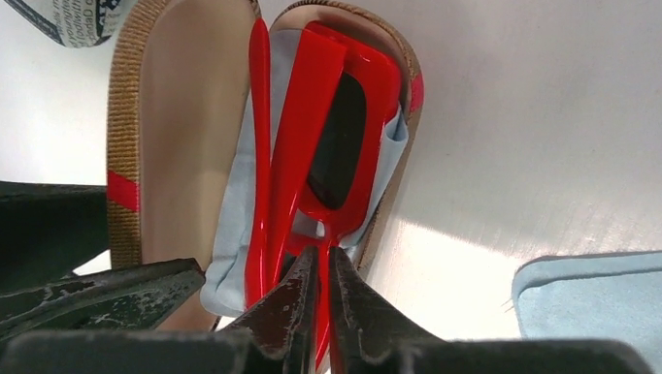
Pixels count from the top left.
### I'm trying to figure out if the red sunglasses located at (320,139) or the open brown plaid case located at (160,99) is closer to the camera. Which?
It's the open brown plaid case.

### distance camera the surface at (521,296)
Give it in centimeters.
That's 14 cm.

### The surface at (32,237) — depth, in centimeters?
About 13 cm.

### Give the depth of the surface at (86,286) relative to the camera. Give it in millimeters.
I'd estimate 104 mm.

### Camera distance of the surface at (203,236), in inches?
Looks like 6 in.

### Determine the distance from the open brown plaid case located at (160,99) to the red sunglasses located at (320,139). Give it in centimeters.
Roughly 5 cm.

